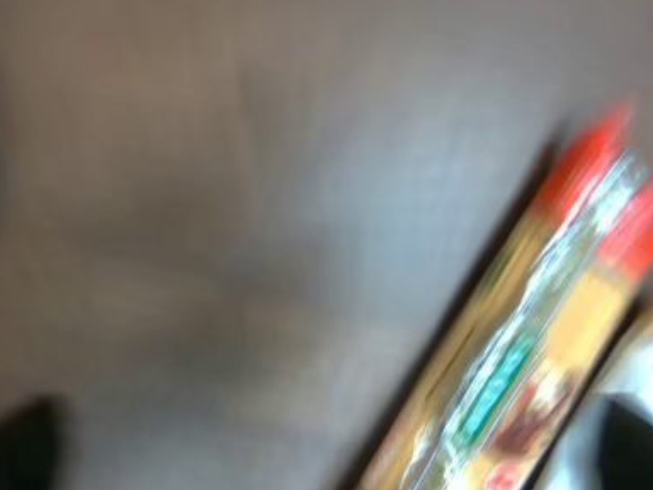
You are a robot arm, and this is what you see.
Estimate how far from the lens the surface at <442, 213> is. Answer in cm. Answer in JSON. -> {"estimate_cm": 32.1}
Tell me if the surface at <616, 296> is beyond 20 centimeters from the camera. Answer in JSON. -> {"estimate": true}
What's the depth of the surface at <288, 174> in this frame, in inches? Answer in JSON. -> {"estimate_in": 12.4}
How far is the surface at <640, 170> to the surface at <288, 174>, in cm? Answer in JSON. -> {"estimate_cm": 20.7}
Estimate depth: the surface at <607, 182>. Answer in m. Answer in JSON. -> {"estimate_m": 0.286}
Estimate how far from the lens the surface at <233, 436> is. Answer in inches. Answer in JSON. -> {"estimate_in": 12.8}
